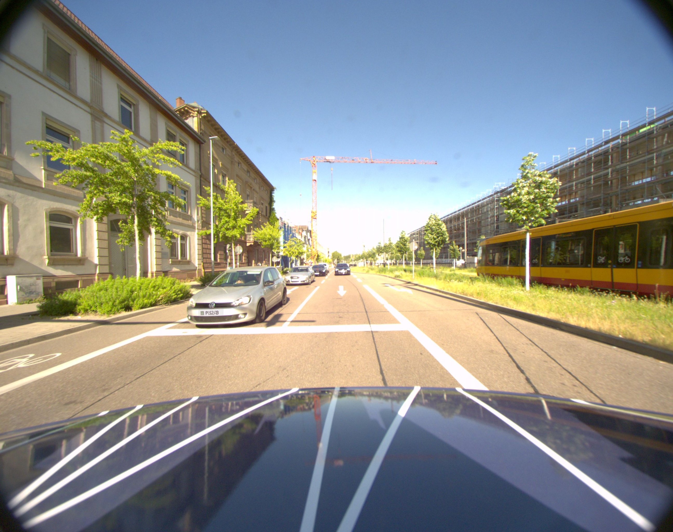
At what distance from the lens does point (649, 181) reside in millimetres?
31877

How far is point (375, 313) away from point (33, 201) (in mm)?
14045

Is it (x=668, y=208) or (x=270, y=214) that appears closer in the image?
(x=668, y=208)

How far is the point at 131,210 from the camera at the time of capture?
369 inches

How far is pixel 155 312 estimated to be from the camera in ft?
27.4

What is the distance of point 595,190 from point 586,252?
2000 inches

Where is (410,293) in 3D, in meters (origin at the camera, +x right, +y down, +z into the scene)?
(3.47, 1.18, 11.30)

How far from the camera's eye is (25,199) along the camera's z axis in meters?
9.17

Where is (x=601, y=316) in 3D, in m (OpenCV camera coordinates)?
(6.28, 1.13, 5.63)

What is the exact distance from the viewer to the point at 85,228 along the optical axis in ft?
37.1

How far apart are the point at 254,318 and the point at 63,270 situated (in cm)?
1114

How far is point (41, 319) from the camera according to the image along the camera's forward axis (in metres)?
7.05

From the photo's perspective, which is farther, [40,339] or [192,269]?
[192,269]

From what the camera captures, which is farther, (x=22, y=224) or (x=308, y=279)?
(x=308, y=279)

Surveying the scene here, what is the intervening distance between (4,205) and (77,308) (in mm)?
5589

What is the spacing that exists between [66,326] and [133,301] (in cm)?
196

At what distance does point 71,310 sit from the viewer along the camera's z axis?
731cm

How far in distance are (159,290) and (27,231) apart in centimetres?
573

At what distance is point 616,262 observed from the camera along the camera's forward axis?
344 inches

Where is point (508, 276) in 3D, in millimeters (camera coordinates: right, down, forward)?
(10729, 479, 14844)

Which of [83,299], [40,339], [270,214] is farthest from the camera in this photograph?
[270,214]

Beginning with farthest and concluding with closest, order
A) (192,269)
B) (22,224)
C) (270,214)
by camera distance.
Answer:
1. (270,214)
2. (192,269)
3. (22,224)

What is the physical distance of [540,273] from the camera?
40.3ft
